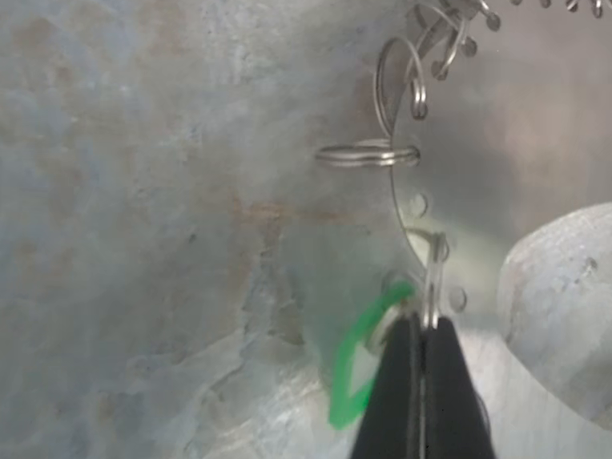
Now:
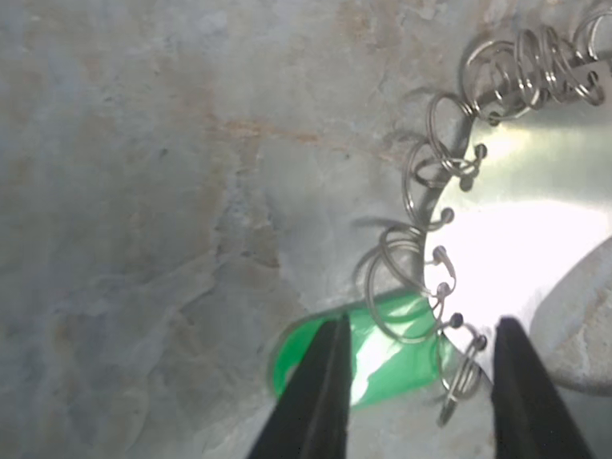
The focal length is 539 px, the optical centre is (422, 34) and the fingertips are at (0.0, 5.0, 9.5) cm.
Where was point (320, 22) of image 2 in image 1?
[338, 102]
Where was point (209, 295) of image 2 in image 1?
[238, 373]
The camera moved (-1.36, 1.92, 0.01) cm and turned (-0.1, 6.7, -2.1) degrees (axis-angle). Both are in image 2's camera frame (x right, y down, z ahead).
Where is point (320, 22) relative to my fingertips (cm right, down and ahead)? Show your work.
Match in image 1: (338, 102)
Lens distortion: small
With the camera's turn undone = (338, 102) rotated by (0.1, -6.7, 2.1) degrees = (269, 98)
Parallax in y = 98 - 22 = 76 px
Pixels from centre = 98 - 34 = 64 px
Depth = (focal length * move down - pixels from centre * move ahead) / parallax = (539 * 1.92 - 64 * 0.01) / 76 = (1034.88 - 0.64) / 76 = 1034.24 / 76 = 13.6 cm
Right of the camera = (x - centre x) * depth / focal length = (320 - 422) * 13.6 / 539 = -2.6 cm
Down from the camera = (y - centre y) * depth / focal length = (22 - 34) * 13.6 / 539 = -0.3 cm
Offset = (right, down, depth) - fingertips = (-2.6, -0.3, 13.6) - (0.0, 5.0, 9.5) = (-2.6, -5.3, 4.1) cm
Between the fingers? no
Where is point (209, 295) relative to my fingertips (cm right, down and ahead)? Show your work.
Match in image 1: (238, 373)
Lens distortion: small
With the camera's turn undone = (238, 373) rotated by (0.1, -6.7, 2.1) degrees = (151, 380)
Parallax in y = 380 - 295 = 85 px
Pixels from centre = 380 - 34 = 346 px
Depth = (focal length * move down - pixels from centre * move ahead) / parallax = (539 * 1.92 - 346 * 0.01) / 85 = (1034.88 - 3.46) / 85 = 1031.42 / 85 = 12.1 cm
Right of the camera ~ -4.8 cm
Down from the camera ~ 5.5 cm
Offset = (right, down, depth) - fingertips = (-4.8, 5.5, 12.1) - (0.0, 5.0, 9.5) = (-4.8, 0.5, 2.6) cm
Between the fingers? no
